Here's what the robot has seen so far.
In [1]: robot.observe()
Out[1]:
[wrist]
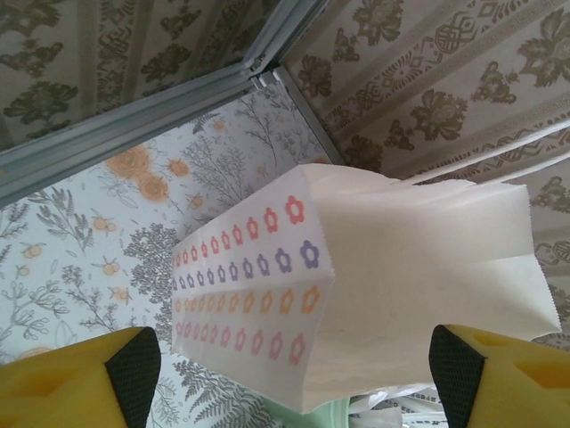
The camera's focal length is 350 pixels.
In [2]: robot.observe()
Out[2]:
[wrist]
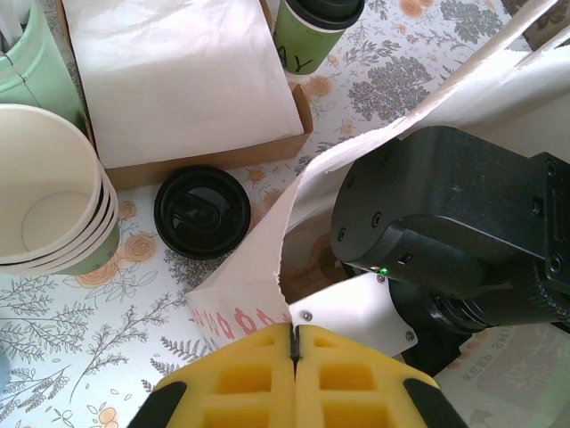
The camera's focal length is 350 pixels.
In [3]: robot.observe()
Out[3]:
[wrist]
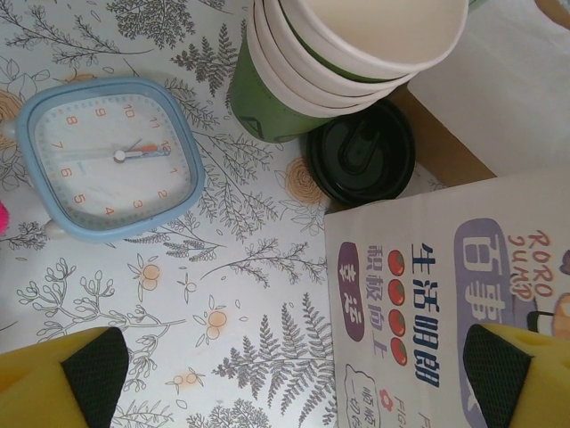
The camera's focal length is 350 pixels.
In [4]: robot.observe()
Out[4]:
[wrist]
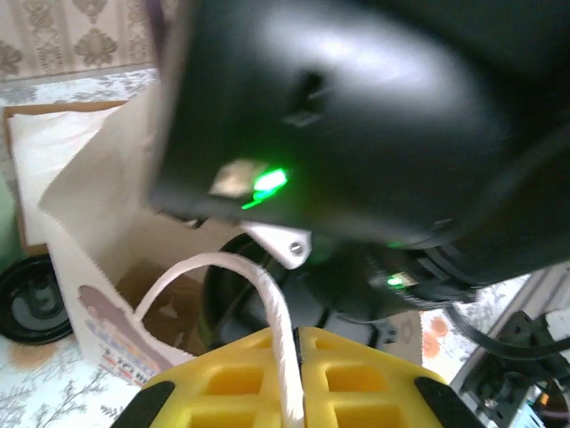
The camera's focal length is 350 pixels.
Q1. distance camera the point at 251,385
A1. 7.2 centimeters, roughly.

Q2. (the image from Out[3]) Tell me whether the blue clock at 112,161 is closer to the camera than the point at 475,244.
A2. no

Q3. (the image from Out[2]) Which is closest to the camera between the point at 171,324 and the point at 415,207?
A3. The point at 415,207 is nearer.

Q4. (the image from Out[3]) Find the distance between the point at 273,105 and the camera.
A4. The camera is 19.2 centimeters from the point at 273,105.

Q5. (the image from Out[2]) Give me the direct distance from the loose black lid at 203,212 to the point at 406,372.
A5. My estimate is 30.0 centimeters.

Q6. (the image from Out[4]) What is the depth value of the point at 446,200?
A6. Close to 6.7 centimeters.

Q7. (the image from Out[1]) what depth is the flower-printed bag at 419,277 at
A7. 22.1 centimeters from the camera.

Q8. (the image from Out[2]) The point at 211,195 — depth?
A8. Roughly 34.7 centimeters from the viewpoint.

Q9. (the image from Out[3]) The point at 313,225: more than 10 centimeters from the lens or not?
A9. yes

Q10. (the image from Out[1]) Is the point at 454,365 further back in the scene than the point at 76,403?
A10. yes

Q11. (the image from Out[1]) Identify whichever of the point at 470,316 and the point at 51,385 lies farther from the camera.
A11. The point at 470,316 is the farther one.

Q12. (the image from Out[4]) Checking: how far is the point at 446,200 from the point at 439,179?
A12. It comes to 0.7 centimeters.

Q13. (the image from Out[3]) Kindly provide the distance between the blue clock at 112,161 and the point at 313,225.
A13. The distance is about 15.5 centimeters.

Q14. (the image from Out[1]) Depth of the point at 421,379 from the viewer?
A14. It's about 16.4 centimeters away.

